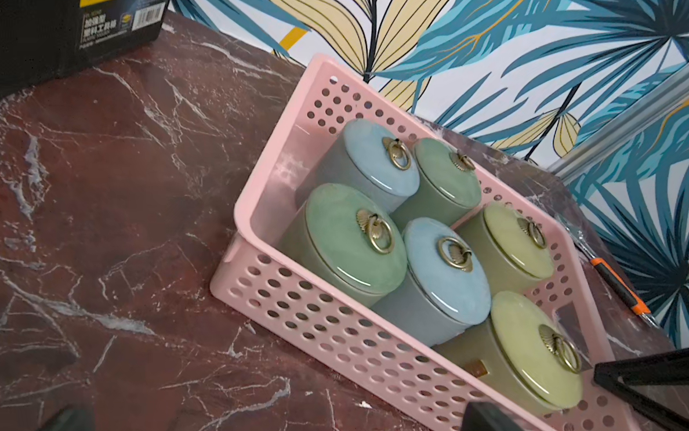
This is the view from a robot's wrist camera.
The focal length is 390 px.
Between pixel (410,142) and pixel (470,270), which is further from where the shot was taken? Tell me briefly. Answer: Pixel (410,142), by depth.
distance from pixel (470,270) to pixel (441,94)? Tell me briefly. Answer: It's about 17.9 inches.
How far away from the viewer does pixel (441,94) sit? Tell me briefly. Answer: Estimated at 27.4 inches.
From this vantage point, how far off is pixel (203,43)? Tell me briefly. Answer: I'd estimate 17.0 inches.
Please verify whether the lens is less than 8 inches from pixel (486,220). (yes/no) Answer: no
